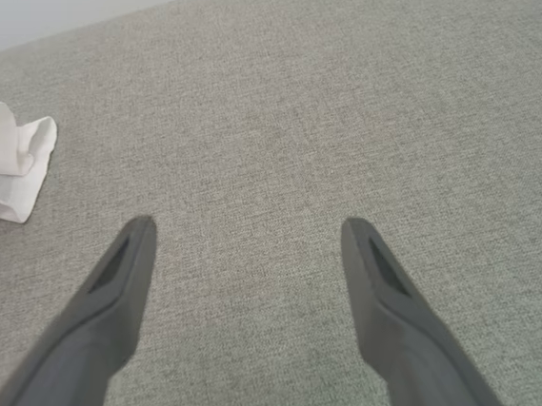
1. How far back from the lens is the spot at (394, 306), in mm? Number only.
85
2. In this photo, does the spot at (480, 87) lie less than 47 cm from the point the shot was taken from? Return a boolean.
true
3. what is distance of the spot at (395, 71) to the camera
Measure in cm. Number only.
26.0
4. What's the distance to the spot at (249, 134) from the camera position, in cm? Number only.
24.5
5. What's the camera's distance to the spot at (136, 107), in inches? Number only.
10.7
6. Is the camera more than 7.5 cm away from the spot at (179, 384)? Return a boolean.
true
